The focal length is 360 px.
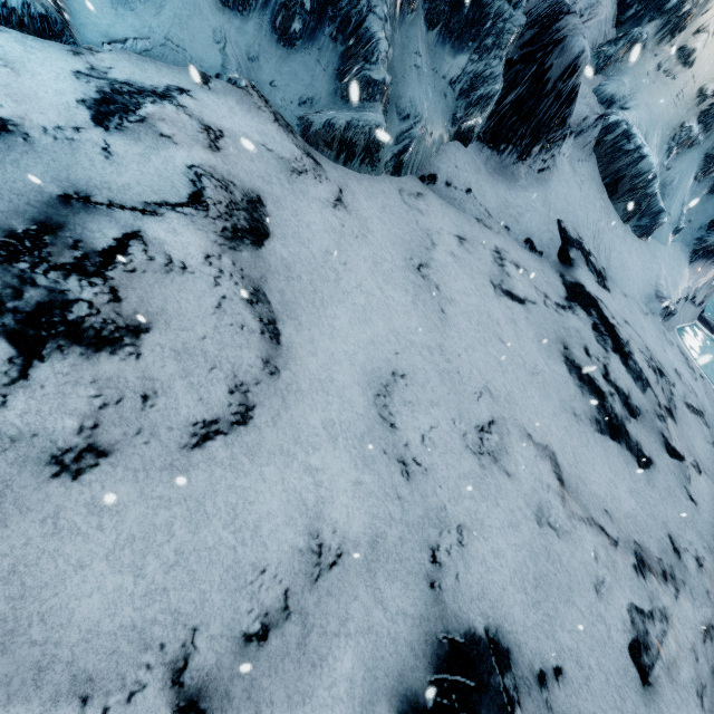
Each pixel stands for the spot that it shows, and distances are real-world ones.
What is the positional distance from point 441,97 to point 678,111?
11.8 metres

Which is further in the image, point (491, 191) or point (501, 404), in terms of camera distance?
point (491, 191)

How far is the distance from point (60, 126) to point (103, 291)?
2054 millimetres

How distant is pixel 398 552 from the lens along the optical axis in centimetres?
348

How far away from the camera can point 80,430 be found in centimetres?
245

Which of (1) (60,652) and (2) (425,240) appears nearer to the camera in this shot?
(1) (60,652)

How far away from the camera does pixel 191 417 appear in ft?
9.53

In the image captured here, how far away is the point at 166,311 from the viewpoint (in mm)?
3117

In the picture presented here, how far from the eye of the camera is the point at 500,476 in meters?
4.59

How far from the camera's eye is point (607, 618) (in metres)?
4.34

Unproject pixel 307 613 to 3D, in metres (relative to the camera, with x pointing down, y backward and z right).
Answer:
(2.05, -2.86, -0.40)

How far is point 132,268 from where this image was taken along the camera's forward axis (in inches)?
123

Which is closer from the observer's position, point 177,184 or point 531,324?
point 177,184

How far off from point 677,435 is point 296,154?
10.2 meters

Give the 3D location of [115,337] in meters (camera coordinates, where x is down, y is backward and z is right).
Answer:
(-0.15, -2.79, -1.88)

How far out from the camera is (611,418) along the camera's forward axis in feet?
23.4

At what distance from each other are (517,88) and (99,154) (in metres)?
8.86

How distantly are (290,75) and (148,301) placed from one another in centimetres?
503

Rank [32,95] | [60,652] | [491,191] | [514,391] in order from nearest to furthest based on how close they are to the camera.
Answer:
[60,652] < [32,95] < [514,391] < [491,191]

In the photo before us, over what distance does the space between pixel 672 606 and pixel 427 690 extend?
4.58 meters

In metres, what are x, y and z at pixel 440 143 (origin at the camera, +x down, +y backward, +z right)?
(-4.73, -7.91, 1.84)

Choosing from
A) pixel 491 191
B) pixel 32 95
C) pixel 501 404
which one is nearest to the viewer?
pixel 32 95

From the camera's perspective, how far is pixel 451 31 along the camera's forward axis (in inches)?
286
